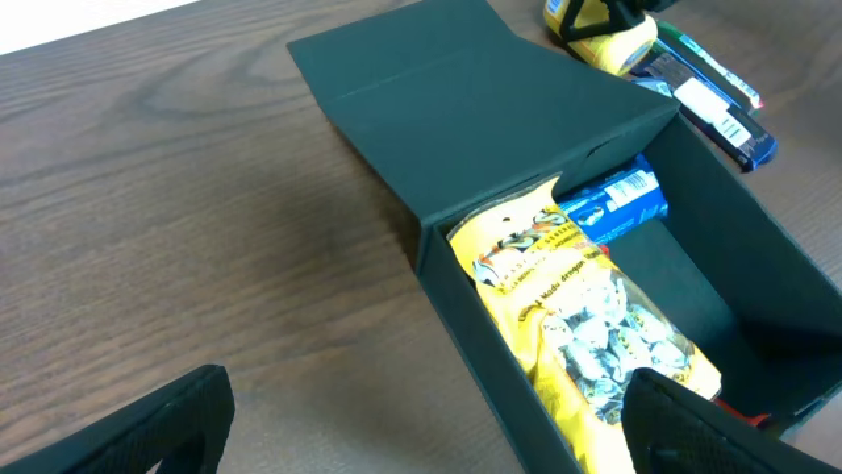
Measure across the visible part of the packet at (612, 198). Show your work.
Real size ≈ 4.2 cm
Edge pixels: (601, 179), (630, 230)
Size in the image = √((630 - 601)² + (230 - 179)²) = 59 px
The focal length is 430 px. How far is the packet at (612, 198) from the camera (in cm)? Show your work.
Depth = focal length · real size / size in the image = 430 · 4.2 / 59 = 30.6 cm
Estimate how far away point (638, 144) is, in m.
0.307
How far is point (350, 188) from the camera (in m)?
0.337
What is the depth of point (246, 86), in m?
0.368
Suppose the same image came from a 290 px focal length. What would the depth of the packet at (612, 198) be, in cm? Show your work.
Depth = focal length · real size / size in the image = 290 · 4.2 / 59 = 20.6 cm
